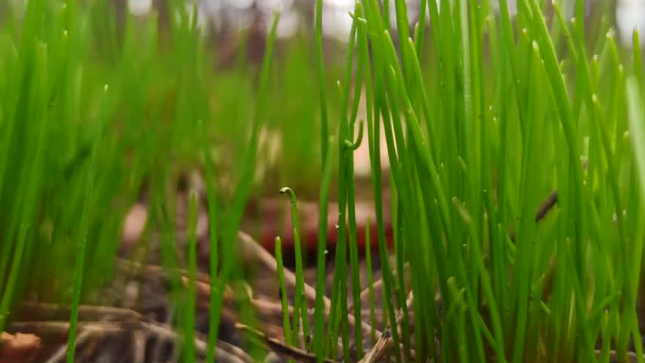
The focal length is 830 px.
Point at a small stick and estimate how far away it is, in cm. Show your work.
Position in the image: (82, 312)
Edge pixels: (21, 307), (141, 315)
Apparent size = √((141 - 21)² + (315 - 307)²) = 120 px
Real size ≈ 2.6 cm
Depth = focal length · real size / apparent size = 830 · 2.6 / 120 = 18.0 cm
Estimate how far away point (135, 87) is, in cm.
19.6
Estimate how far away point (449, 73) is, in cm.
14.2
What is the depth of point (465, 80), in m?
0.142
